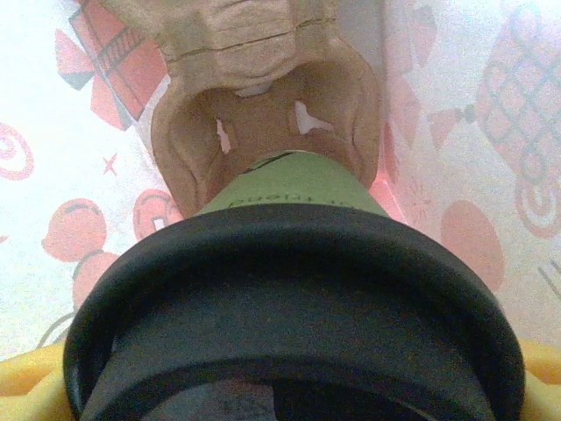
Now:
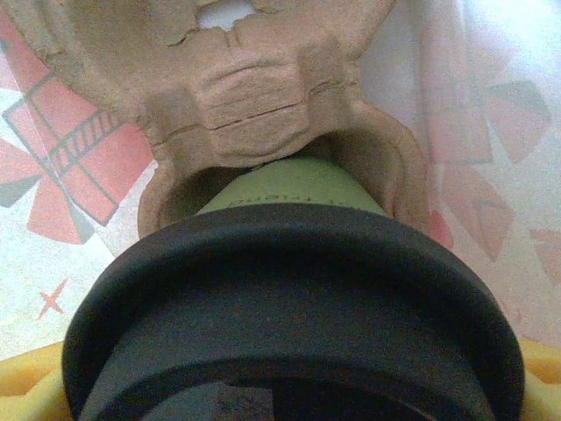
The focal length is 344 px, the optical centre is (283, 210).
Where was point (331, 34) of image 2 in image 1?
out of view
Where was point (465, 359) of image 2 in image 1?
on the gripper
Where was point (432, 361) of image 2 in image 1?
on the gripper
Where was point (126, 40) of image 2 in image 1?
out of view
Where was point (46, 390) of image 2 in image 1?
on the gripper
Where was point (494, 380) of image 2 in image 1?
on the gripper
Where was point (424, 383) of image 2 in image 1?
on the gripper
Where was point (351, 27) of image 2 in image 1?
out of view
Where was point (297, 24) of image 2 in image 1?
out of view
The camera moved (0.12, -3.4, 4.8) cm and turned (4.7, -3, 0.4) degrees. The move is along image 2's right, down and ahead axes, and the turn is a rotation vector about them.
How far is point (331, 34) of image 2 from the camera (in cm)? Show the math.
Same point in image 1: out of view, so can't triangulate
Depth ≈ 10.5 cm
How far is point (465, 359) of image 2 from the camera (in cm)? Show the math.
Same point in image 1: it moves with the camera, so can't triangulate
Depth ≈ 5.8 cm
